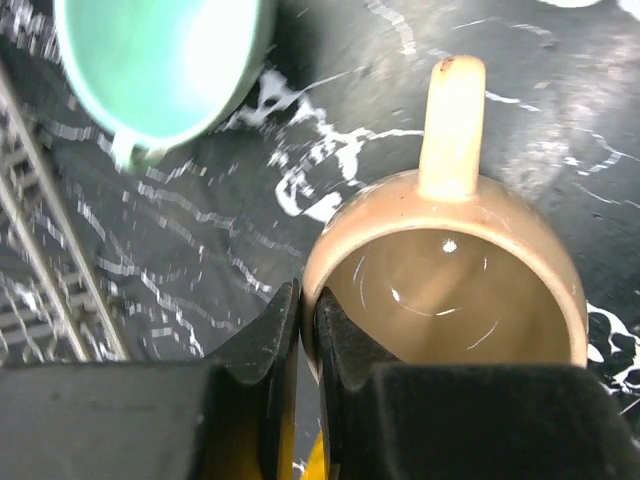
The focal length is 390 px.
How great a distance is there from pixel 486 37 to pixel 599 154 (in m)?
0.071

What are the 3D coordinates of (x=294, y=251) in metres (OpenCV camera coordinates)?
(-0.010, 0.005, 0.223)

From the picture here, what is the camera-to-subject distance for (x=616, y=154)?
167 millimetres

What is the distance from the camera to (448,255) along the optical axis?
168mm

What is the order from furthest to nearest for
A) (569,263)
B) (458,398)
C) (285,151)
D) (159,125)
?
1. (285,151)
2. (159,125)
3. (569,263)
4. (458,398)

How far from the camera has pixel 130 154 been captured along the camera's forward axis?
0.175 metres

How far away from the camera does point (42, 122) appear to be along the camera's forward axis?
244 millimetres

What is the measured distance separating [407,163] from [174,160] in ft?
0.432

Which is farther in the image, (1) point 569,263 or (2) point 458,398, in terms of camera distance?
(1) point 569,263

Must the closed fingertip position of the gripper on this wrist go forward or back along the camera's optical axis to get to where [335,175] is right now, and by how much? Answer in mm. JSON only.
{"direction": "forward", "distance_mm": 54}

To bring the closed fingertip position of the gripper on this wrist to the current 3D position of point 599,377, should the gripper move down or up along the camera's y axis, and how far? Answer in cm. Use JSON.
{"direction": "down", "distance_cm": 5.0}

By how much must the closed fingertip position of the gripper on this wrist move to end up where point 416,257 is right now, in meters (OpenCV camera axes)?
(0.047, -0.013, 0.021)

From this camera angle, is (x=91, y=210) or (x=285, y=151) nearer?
(x=285, y=151)

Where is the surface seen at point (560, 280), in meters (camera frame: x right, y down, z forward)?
(0.068, 0.010, 0.107)

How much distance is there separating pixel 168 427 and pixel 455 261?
15.5 cm

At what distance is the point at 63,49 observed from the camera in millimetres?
157

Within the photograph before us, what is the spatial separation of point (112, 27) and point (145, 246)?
0.128 meters

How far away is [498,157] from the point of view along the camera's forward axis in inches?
7.10

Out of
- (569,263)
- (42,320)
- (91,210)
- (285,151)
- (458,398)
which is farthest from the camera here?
(42,320)

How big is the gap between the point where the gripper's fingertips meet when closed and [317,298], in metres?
0.023

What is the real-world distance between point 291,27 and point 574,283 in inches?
6.42

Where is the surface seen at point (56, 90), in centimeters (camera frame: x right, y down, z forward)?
(-15.5, -9.2, 23.5)

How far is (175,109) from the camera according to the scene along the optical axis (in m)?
0.177

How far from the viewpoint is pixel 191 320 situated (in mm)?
258

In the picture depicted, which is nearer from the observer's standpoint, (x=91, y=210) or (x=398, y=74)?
(x=398, y=74)

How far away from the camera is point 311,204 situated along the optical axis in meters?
0.212

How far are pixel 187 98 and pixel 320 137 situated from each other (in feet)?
0.219
